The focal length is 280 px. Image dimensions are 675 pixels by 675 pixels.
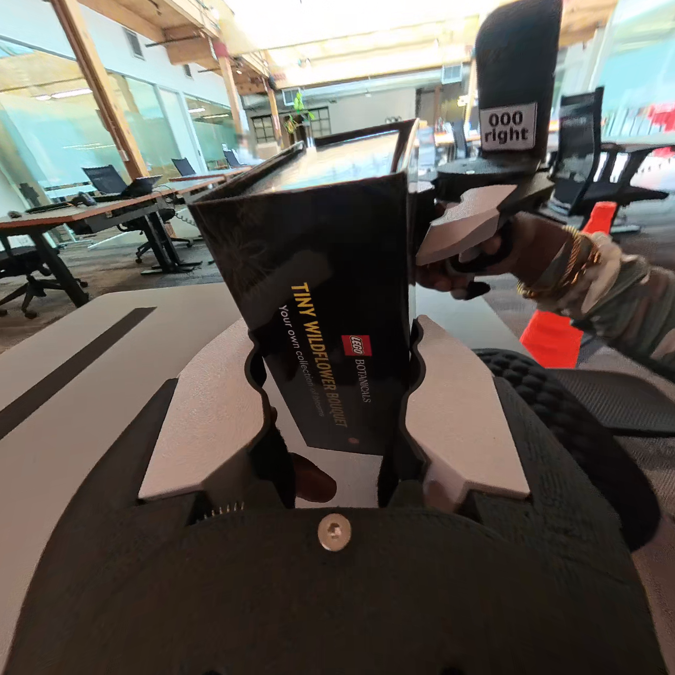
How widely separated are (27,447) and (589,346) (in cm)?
171.6

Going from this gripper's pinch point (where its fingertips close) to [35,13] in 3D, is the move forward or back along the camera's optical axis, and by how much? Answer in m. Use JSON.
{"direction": "forward", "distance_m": 3.627}

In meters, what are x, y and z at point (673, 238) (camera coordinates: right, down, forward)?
(2.674, -0.787, 2.252)

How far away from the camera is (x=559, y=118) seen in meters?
1.906

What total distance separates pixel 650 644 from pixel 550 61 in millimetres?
259

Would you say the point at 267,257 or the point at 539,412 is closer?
the point at 267,257

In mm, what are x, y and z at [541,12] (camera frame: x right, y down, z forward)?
(112, -179, 156)

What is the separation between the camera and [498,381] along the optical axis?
0.285ft

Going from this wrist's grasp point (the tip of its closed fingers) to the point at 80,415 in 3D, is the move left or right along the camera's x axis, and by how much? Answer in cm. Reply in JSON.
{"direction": "left", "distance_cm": 28.2}

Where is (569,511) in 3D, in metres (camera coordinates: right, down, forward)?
(0.045, 0.034, 0.056)

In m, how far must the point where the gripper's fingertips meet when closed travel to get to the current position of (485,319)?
0.312

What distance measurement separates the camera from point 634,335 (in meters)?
0.250

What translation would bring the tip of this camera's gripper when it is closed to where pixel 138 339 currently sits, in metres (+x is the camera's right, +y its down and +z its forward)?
(-0.311, 0.013, 0.299)

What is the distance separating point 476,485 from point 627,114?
6908mm

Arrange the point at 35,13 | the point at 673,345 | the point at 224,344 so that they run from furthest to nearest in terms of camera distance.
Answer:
1. the point at 35,13
2. the point at 673,345
3. the point at 224,344

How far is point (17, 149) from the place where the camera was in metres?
3.726

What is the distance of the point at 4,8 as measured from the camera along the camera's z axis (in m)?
3.437

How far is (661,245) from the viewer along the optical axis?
2162mm

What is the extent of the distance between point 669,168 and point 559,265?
14.928 ft

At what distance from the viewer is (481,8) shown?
14.825 feet

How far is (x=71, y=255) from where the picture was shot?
410.9 cm

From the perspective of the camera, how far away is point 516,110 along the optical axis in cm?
19.7

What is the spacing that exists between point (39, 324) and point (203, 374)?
316.0 centimetres

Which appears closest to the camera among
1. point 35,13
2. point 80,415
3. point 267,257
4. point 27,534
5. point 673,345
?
point 267,257

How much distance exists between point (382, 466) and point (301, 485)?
68mm

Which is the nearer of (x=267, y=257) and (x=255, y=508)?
(x=255, y=508)

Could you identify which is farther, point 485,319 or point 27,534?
point 485,319
